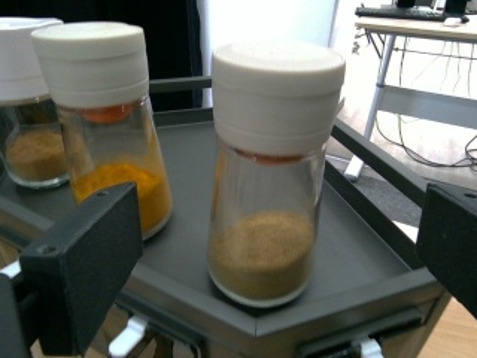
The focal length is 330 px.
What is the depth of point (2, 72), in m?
0.221
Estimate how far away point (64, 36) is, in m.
0.157
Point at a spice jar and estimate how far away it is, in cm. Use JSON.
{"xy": [91, 52], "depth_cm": 15.8}
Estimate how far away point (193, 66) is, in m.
1.492
